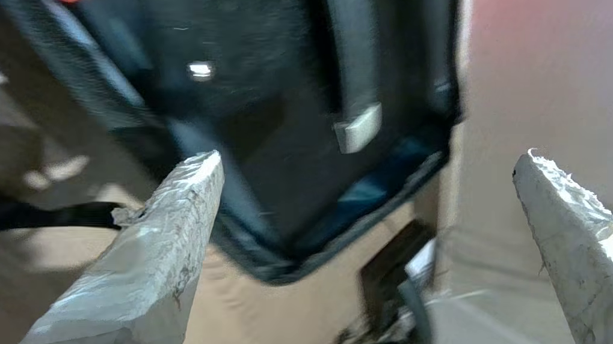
I want to know how far pixel column 435, row 244 is from the camera. Tell me briefly. Estimated at 28.5 inches.
I want to know how far pixel column 225, row 17 is from the camera. Tell me briefly. Estimated at 6.9 inches.
I want to know how far pixel column 36, row 310 is from the camera. Tell me briefly. Estimated at 12.5 inches.
I want to know how far pixel column 258, row 125 is from the camera. Tell me briefly. Estimated at 8.2 inches.
I want to know how far pixel column 364, row 262 is from the camera. Tell me briefly. Estimated at 26.3 inches.
